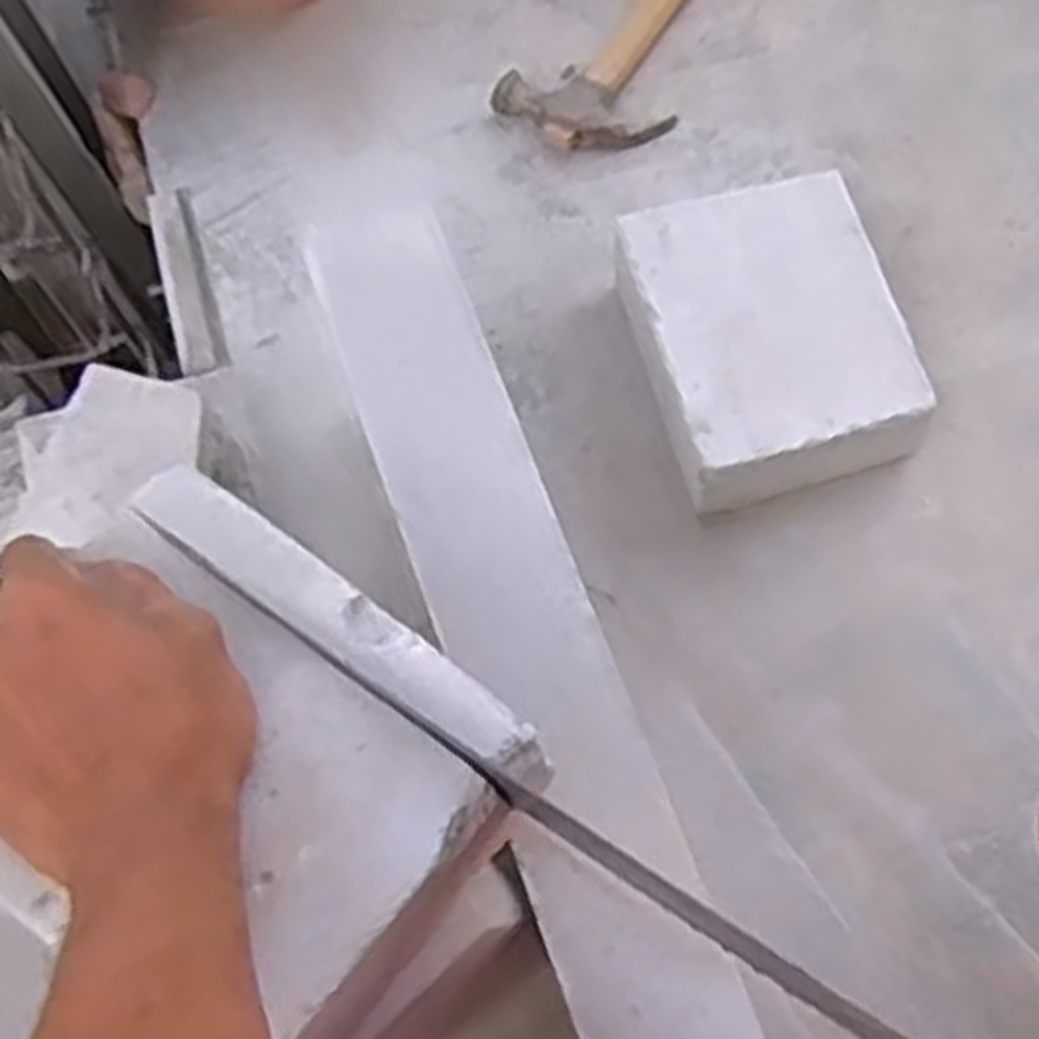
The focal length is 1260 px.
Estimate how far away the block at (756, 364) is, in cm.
84.1
